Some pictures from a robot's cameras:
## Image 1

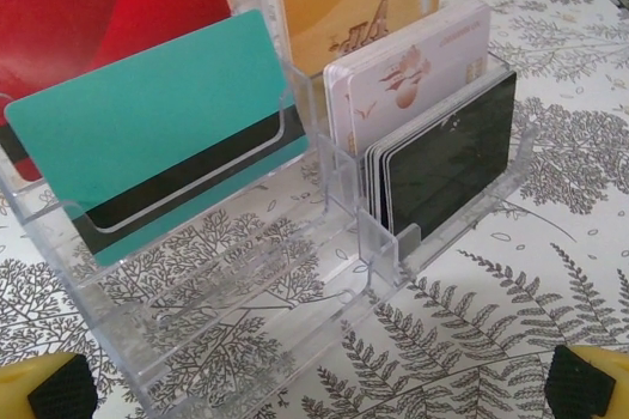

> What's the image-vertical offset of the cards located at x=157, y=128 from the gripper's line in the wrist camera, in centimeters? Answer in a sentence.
It's 2.9 cm up.
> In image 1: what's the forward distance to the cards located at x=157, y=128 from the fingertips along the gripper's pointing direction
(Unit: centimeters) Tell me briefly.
Approximately 7.0 cm.
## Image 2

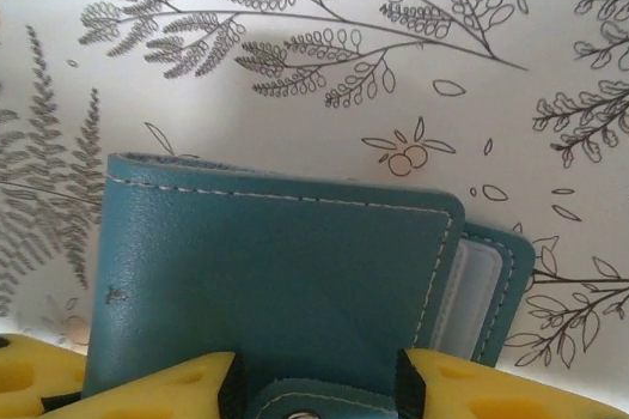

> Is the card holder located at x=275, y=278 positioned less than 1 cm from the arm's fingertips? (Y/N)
N
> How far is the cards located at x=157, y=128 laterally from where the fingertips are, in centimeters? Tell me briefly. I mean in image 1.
Estimate: 5.0 cm to the left.
